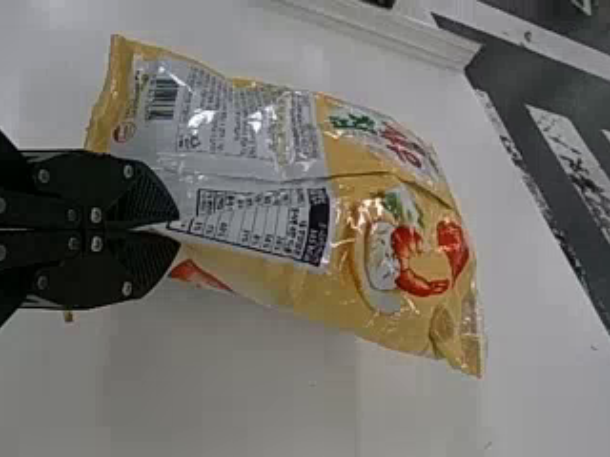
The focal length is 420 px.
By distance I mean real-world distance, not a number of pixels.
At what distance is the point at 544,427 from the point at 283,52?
435 mm

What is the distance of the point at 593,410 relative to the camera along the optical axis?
338mm

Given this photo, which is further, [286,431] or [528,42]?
[528,42]

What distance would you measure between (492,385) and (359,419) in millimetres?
122

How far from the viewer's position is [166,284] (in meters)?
0.263

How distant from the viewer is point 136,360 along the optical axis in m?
0.232

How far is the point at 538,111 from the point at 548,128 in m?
0.160

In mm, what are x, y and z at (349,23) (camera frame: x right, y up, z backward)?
(59, 272, -545)

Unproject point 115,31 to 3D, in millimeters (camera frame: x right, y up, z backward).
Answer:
(-174, 182, -378)

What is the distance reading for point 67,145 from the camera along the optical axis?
0.963 feet

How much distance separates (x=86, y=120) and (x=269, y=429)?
25.6 centimetres

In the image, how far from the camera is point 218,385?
9.48 inches

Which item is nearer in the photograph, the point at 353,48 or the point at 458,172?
the point at 458,172

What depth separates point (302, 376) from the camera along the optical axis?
0.263 meters

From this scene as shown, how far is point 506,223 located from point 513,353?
15.4 cm

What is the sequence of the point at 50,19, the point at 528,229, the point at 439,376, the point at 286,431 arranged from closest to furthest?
the point at 286,431, the point at 439,376, the point at 50,19, the point at 528,229

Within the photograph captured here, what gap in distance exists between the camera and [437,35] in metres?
0.576

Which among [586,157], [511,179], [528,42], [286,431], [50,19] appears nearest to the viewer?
[286,431]

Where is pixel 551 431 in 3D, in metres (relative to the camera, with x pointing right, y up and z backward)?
(0.187, -0.154, -0.311)

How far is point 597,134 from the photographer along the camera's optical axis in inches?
108.45

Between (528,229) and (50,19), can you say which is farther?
(528,229)

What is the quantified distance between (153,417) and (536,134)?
2.680 metres

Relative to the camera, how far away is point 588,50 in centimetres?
386.7
